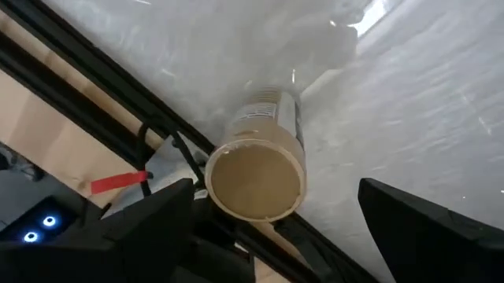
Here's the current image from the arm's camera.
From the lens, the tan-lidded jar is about 144 millimetres away.
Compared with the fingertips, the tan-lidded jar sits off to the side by 9 millimetres left.
